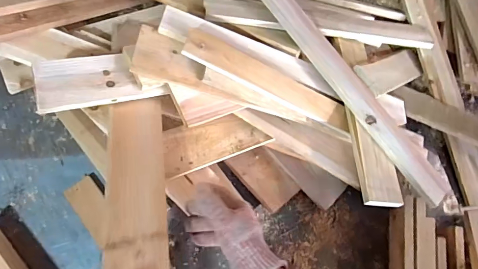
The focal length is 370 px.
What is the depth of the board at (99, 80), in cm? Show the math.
Endpoints: (35, 102), (162, 85)
Real size ≈ 19.6 cm
Size in pixels = √((162 − 35)² + (102 − 85)²) = 128 px
Distance = focal length × real size ÷ size in pixels = 370 × 19.6 ÷ 128 = 56.7 cm
